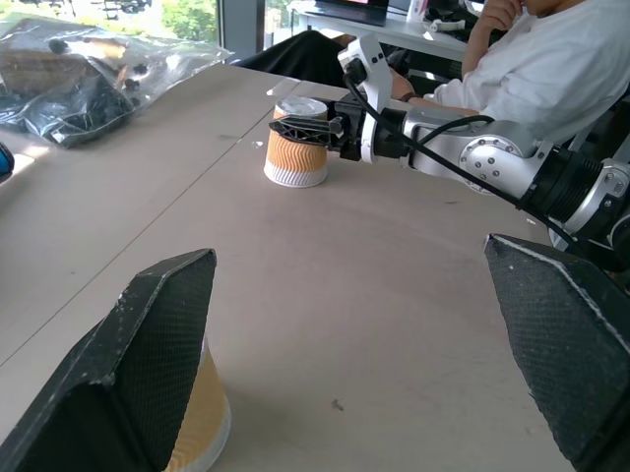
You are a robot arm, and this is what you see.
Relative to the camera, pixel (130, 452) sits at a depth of 62 millimetres.
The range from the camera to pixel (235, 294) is 312 millimetres.
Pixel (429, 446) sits 237 millimetres from the camera.
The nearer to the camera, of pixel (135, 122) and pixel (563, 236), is pixel (563, 236).
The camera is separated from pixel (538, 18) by 889 millimetres.
